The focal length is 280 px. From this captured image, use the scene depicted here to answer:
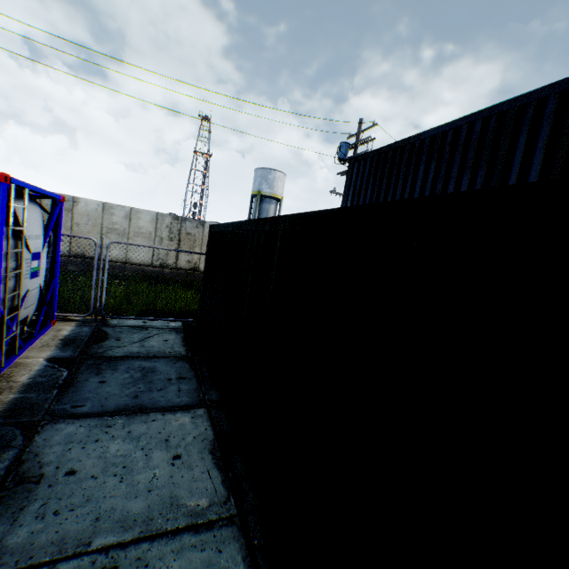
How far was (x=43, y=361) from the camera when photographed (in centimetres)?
502

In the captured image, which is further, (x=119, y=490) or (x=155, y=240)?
(x=155, y=240)

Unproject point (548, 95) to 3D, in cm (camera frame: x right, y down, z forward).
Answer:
(436, -312, 469)

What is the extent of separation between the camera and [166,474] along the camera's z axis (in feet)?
10.1

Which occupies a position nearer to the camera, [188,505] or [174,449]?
[188,505]

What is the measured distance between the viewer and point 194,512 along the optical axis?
271 centimetres

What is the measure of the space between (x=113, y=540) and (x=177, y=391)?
2.45 meters

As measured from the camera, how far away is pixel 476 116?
5.76 m

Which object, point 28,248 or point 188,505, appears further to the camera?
point 28,248

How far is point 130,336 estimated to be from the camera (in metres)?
6.82

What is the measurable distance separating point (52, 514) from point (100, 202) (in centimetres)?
1485

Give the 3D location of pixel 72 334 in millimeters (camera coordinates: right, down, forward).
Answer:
(-4748, 1125, 6371)

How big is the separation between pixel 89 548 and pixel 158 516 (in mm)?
528

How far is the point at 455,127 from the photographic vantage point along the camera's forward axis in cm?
614

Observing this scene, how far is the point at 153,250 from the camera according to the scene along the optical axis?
50.4ft

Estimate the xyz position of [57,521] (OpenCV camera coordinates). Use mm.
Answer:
(-1938, 2022, 2428)

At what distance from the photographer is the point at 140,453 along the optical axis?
10.8 feet

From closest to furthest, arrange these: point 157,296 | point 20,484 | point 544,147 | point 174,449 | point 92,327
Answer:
point 20,484 < point 174,449 < point 544,147 < point 92,327 < point 157,296

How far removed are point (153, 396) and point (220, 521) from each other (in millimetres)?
2411

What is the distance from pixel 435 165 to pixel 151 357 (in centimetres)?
753

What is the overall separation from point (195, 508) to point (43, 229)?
5.90m

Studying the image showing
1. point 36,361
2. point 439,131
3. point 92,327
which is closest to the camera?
point 36,361

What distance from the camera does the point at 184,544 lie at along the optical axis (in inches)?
94.9
